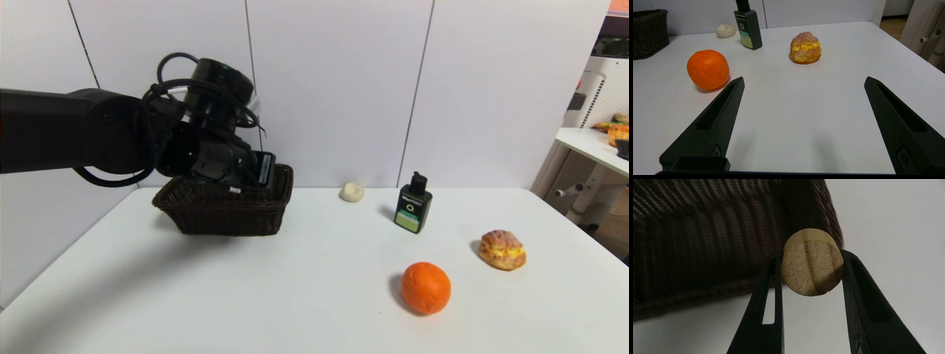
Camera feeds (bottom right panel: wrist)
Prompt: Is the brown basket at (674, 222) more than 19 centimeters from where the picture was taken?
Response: Yes.

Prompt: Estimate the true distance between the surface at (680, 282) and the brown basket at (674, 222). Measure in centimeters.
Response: Roughly 9.6 centimeters in a straight line.

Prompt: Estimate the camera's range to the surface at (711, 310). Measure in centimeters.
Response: 32.2 centimeters, roughly.

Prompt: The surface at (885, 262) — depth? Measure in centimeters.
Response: That's 33.4 centimeters.

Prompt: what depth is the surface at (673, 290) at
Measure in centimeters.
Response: It's 32.9 centimeters away.

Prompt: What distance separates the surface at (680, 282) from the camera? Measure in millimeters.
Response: I'd estimate 331 millimeters.

